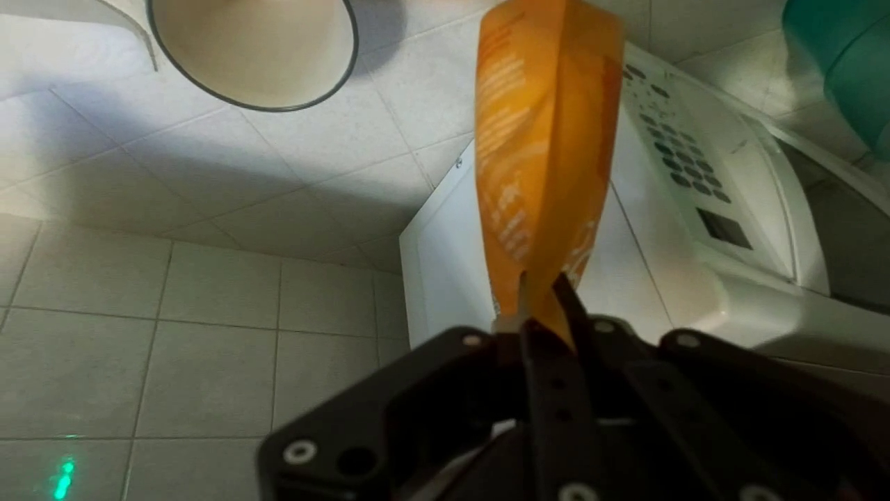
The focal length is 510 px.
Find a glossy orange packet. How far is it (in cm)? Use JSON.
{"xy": [519, 140], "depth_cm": 14.3}
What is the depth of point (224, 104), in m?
0.400
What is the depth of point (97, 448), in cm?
40.1
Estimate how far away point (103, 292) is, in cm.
46.9
